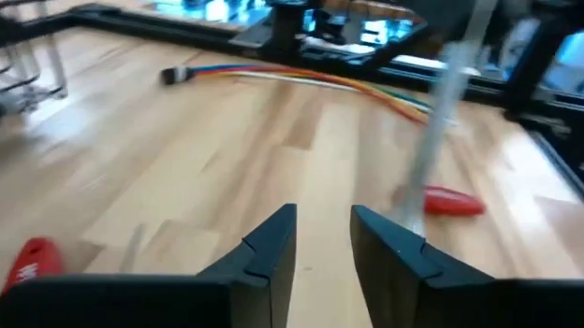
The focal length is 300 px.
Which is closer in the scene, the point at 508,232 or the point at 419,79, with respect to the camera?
the point at 508,232

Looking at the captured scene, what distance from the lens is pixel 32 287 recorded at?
0.04 meters

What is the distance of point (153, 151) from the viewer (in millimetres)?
282

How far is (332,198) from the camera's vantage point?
0.856 feet

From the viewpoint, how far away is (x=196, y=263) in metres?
0.20

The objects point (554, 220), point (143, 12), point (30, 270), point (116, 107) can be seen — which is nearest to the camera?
point (30, 270)

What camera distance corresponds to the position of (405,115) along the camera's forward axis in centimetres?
39.6

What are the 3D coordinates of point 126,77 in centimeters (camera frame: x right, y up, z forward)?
(-21.6, 11.4, 39.7)

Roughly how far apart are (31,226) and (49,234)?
15mm

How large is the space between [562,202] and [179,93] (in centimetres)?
43.1

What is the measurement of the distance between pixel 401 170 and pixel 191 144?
0.21 metres

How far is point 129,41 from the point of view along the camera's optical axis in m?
0.50

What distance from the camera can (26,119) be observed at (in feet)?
0.99

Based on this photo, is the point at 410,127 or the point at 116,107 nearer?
the point at 116,107

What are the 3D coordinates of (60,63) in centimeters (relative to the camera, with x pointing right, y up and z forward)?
(-30.4, 13.3, 39.9)

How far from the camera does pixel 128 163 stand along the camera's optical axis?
0.27m

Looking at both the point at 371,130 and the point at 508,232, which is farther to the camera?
the point at 371,130

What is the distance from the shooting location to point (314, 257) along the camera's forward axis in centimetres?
21.2

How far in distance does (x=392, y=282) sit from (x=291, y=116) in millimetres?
308

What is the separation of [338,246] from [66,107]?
0.32 m

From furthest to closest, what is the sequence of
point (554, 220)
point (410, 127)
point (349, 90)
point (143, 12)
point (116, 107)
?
1. point (143, 12)
2. point (349, 90)
3. point (410, 127)
4. point (116, 107)
5. point (554, 220)

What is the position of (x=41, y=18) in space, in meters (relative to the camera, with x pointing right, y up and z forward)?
(-0.401, 0.234, 0.488)

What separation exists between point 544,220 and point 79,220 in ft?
1.25
